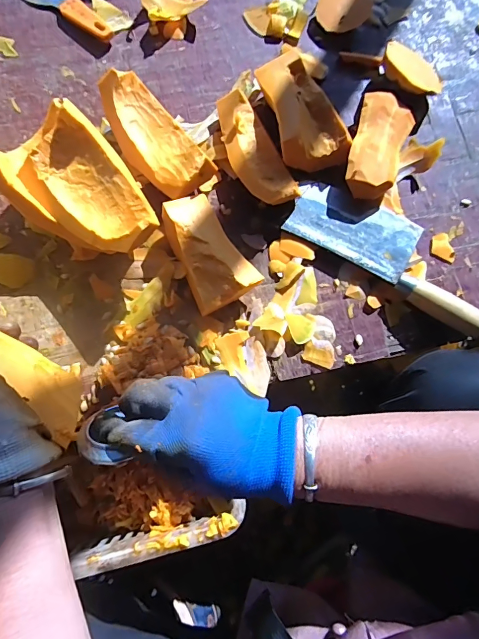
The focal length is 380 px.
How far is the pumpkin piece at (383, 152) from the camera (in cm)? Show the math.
Edges: (391, 93), (362, 199)
Real span ~ 13.1 cm
Span in the image = sqrt((391 - 362)**2 + (199 - 93)**2) = 110 px
Distance = focal length * real span / span in the image = 380 * 13.1 / 110 = 45.3 cm
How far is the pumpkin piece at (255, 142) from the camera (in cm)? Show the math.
Edges: (219, 99), (280, 204)
Real span ~ 14.1 cm
Span in the image = sqrt((280 - 219)**2 + (204 - 99)**2) = 121 px
Distance = focal length * real span / span in the image = 380 * 14.1 / 121 = 44.3 cm
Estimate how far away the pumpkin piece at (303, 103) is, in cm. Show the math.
Edges: (265, 63), (329, 167)
Real span ~ 14.4 cm
Span in the image = sqrt((329 - 265)**2 + (167 - 63)**2) = 122 px
Distance = focal length * real span / span in the image = 380 * 14.4 / 122 = 44.9 cm
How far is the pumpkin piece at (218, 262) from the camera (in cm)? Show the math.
Edges: (183, 198), (235, 301)
Real span ~ 12.6 cm
Span in the image = sqrt((235 - 183)**2 + (301 - 198)**2) = 115 px
Distance = focal length * real span / span in the image = 380 * 12.6 / 115 = 41.6 cm
